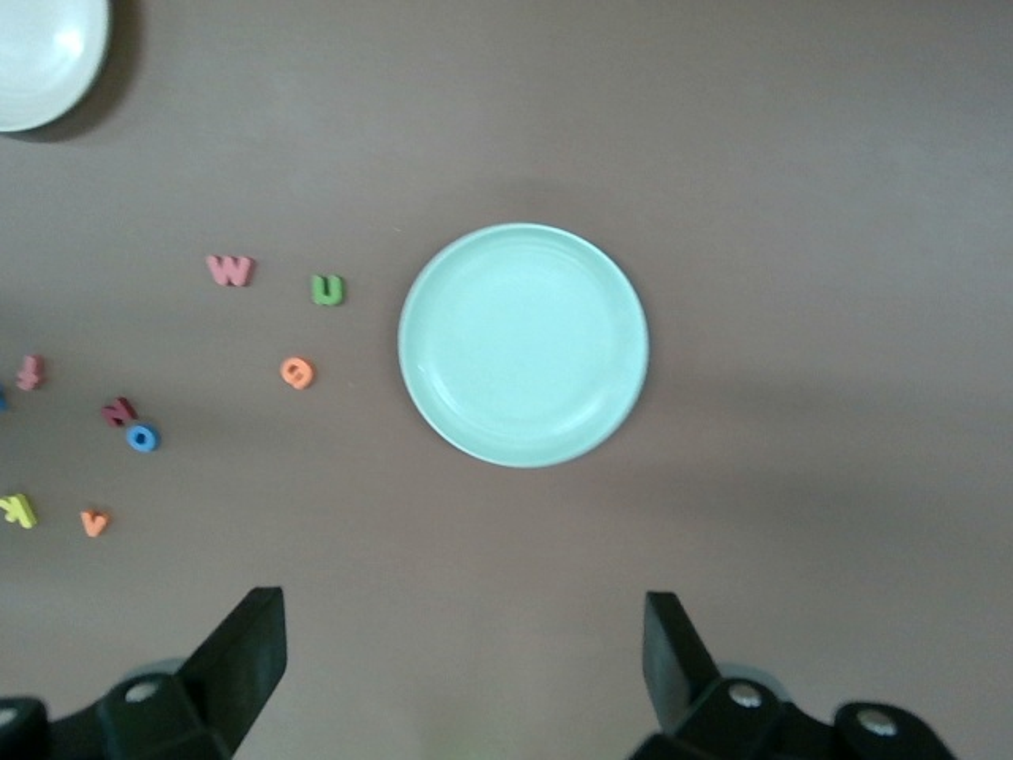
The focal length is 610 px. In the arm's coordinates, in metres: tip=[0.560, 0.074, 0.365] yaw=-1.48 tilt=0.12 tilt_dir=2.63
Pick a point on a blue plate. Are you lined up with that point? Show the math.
Blue plate: at (523, 336)
Where the gripper would land: (523, 361)
Offset right in the image ≈ 0.000 m
Offset up in the image ≈ 0.021 m
Image right, in the arm's axes = (cos(yaw), sin(yaw)) = (cos(-1.48), sin(-1.48)) = (0.091, -0.996)
Image up, in the arm's axes = (-sin(yaw), cos(yaw)) = (0.996, 0.091)
Move = offset right × image right + offset up × image up = 0.000 × (0.091, -0.996) + 0.021 × (0.996, 0.091) = (0.021, 0.002) m
Goal = tip + move = (0.560, 0.074) + (0.021, 0.002) = (0.581, 0.076) m
Length of the move = √(0.021² + 0.002²) = 0.021 m
Lined up (within 0.02 m)? 0.021 ≥ 0.02, so no
